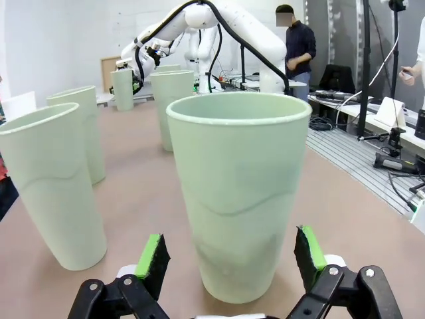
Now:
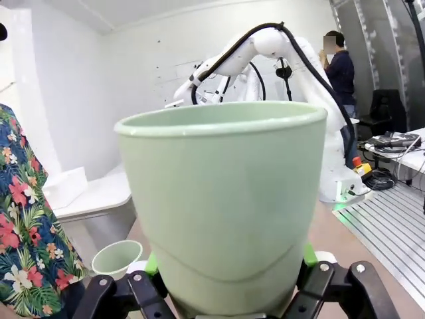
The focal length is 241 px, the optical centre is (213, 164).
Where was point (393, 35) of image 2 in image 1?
[357, 19]
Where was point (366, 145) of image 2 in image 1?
[310, 96]
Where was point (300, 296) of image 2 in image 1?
on the gripper
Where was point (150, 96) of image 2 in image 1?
[106, 41]
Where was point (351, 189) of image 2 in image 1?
hidden
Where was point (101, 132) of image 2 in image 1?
[54, 69]
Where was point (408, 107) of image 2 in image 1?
[359, 86]
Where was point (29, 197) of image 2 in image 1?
out of view
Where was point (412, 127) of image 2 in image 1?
hidden
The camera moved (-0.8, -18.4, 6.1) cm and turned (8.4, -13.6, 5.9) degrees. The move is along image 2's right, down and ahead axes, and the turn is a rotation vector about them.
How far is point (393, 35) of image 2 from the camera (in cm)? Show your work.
In image 1: (357, 19)
Lens distortion: too large to triangulate
Estimated depth ≈ 216.9 cm
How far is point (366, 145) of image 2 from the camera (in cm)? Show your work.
In image 1: (310, 96)
Lens distortion: too large to triangulate
Estimated depth ≈ 108.6 cm
